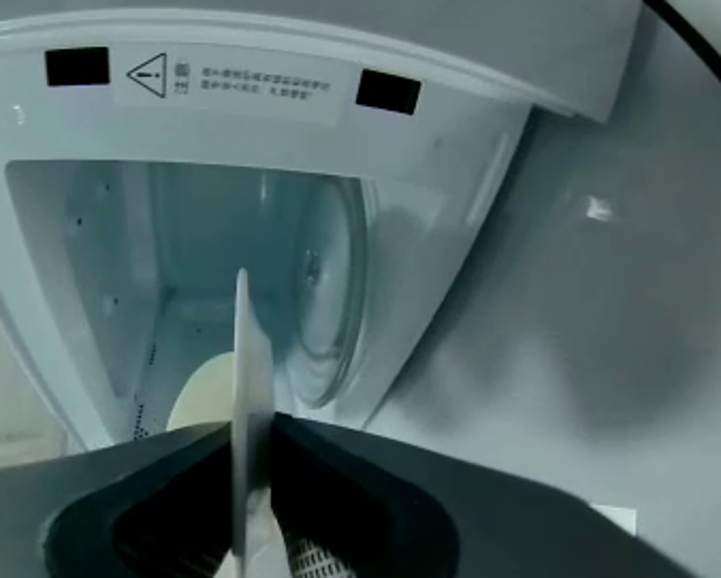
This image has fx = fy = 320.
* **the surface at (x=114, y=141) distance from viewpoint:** 83 mm.
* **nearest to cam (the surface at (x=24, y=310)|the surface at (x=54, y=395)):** The surface at (x=24, y=310).
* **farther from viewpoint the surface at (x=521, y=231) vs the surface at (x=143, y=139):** The surface at (x=521, y=231).
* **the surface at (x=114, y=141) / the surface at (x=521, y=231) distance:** 177 mm.
